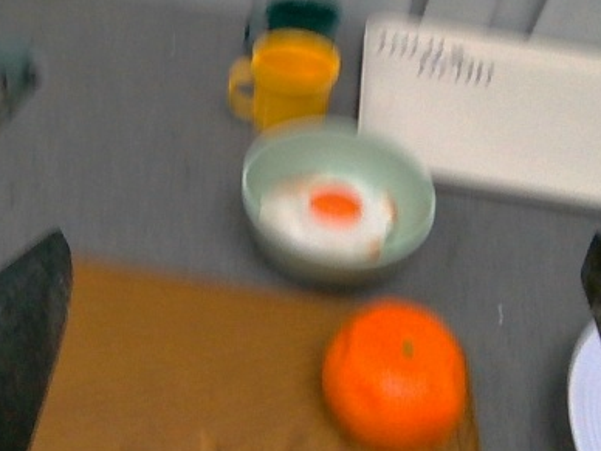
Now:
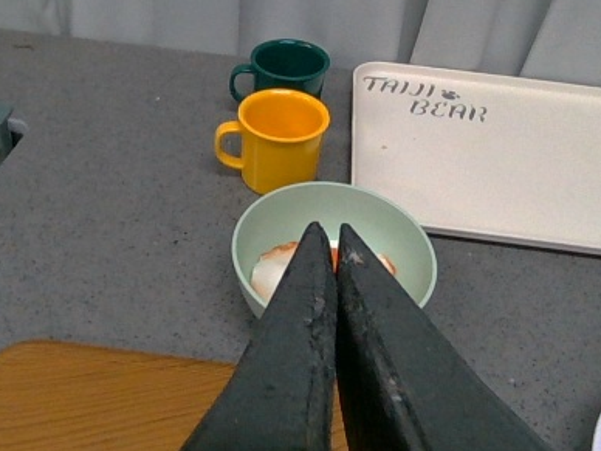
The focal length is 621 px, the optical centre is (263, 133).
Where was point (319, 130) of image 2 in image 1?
[329, 82]
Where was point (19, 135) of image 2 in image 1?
[39, 76]
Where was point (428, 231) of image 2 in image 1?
[429, 178]
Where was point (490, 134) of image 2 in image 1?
[495, 91]
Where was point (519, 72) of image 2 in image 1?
[528, 33]
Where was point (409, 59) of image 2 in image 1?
[420, 17]
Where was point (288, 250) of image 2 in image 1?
[295, 187]
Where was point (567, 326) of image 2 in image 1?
[557, 269]
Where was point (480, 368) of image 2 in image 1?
[472, 302]
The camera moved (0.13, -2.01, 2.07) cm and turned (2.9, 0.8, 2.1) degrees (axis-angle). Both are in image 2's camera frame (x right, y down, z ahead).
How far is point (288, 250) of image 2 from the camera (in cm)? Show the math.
Match in image 1: (295, 187)
Lens distortion: small
With the camera's turn undone = (295, 187) rotated by (-2.9, -0.8, -2.1) degrees = (289, 218)
Shift in y = 218 − 250 = -32 px
Pixels from centre = 218 − 133 = 85 px
Depth = (focal length × move down − pixels from centre × move ahead) / shift = (621 × (-2.01) − 85 × 2.07) / (-32) = (-1248.21 − 175.95) / (-32) = -1424.16 / (-32) = 44.5 cm
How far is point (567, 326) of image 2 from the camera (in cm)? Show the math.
Match in image 1: (557, 269)
Lens distortion: small
With the camera's turn undone = (557, 269) rotated by (-2.9, -0.8, -2.1) degrees = (555, 290)
Shift in y = 290 − 326 = -36 px
Pixels from centre = 290 − 133 = 157 px
Depth = (focal length × move down − pixels from centre × move ahead) / shift = (621 × (-2.01) − 157 × 2.07) / (-36) = (-1248.21 − 324.99) / (-36) = -1573.2 / (-36) = 43.7 cm
